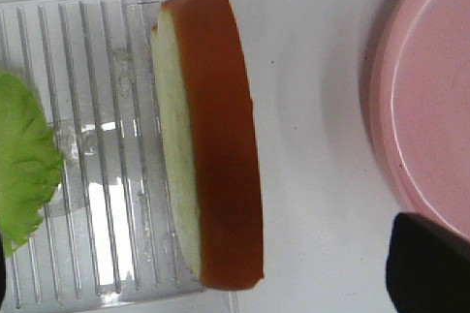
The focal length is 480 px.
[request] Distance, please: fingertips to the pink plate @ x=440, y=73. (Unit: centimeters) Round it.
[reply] 21 cm.
